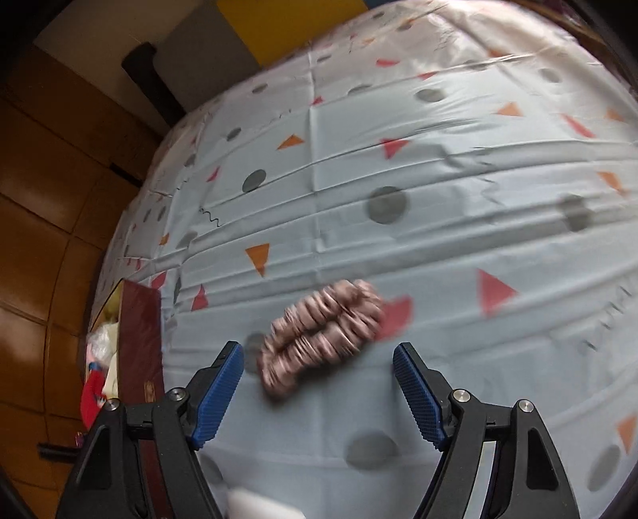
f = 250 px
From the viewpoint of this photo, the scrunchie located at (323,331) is 0.13 m away.
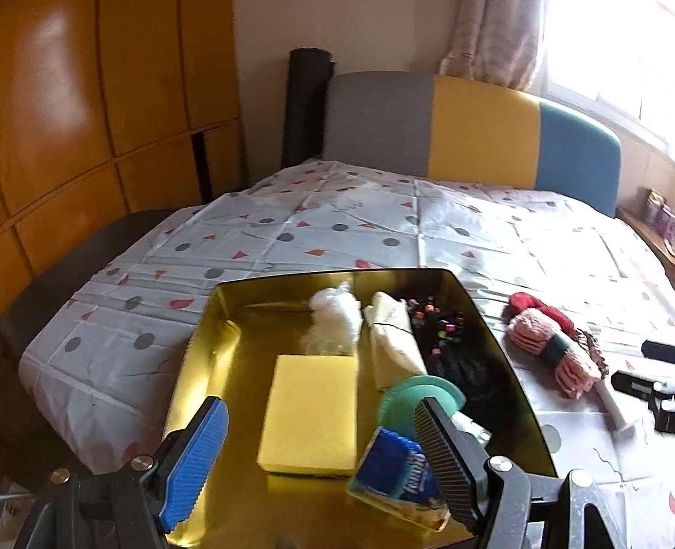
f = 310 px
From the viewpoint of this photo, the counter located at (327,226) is 0.56 m away.
